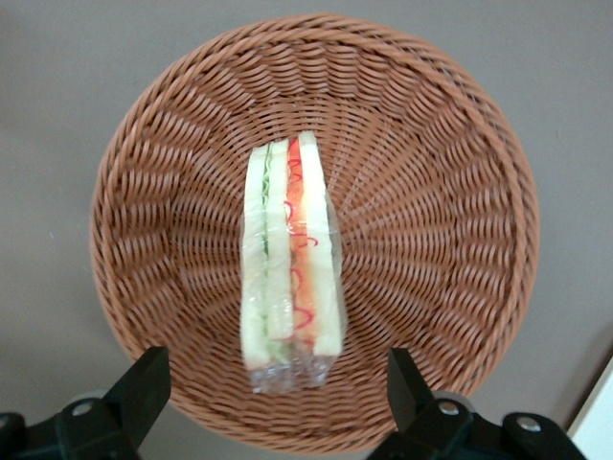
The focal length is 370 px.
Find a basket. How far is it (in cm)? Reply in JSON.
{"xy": [450, 144], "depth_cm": 25.2}
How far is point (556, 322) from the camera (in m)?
0.307
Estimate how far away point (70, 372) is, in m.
0.318
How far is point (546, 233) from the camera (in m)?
0.295
